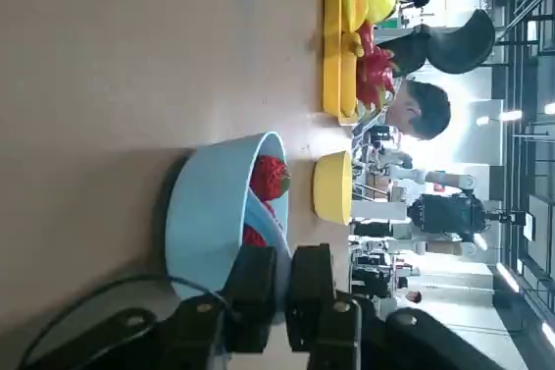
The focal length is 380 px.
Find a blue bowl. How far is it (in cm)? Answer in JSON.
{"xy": [210, 193], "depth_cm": 18.8}
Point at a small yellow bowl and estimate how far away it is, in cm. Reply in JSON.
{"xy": [333, 171], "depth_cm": 55.7}
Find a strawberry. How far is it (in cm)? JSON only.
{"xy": [271, 176], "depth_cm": 24.0}
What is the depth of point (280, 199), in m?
0.285
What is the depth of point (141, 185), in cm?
19.3
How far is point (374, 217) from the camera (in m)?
2.577
